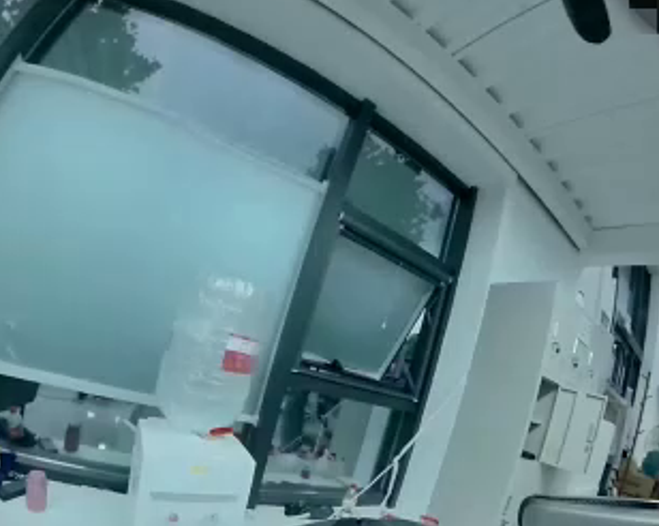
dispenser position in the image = [193, 492]
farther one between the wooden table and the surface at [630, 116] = Not in the image
